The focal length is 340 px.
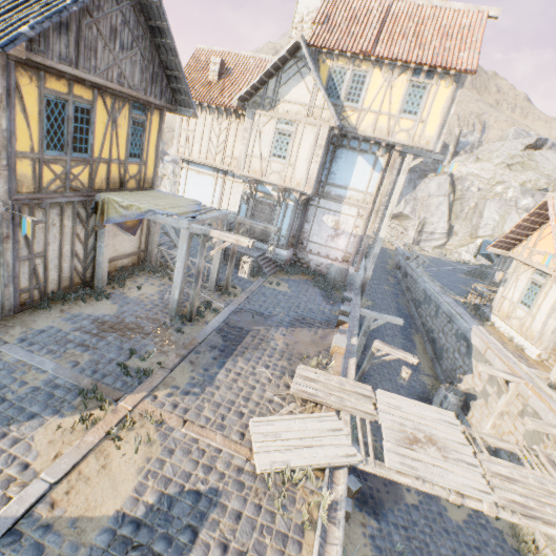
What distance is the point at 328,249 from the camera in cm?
1729

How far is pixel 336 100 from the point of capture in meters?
14.8

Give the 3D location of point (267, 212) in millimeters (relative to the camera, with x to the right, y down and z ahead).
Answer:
(-553, -3274, 16682)

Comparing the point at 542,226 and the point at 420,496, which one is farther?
the point at 542,226

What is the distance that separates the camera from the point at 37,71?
7.03m

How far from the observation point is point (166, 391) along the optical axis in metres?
7.28

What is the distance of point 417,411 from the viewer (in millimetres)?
8460

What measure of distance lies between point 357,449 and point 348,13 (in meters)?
17.6

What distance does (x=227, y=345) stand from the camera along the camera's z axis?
954cm

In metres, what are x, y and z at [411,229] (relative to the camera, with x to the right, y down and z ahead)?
(18.92, -6.97, 48.47)

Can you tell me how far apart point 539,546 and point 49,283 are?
15.6 m

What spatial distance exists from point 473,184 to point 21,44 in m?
52.5

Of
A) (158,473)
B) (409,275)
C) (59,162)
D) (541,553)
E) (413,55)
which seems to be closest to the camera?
(158,473)

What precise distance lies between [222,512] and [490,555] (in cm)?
861

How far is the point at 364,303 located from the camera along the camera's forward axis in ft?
71.9

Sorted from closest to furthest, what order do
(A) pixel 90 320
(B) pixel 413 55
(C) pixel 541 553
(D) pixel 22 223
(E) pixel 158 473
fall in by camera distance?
(E) pixel 158 473 < (D) pixel 22 223 < (A) pixel 90 320 < (C) pixel 541 553 < (B) pixel 413 55

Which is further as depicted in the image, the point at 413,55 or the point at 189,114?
the point at 413,55

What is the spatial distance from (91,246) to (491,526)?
47.9ft

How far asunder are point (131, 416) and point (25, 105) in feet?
22.6

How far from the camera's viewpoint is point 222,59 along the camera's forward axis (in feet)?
59.6

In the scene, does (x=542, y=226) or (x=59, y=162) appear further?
(x=542, y=226)

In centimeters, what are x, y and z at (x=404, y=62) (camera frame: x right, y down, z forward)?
(506, -872, 1359)

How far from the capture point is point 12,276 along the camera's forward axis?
800cm
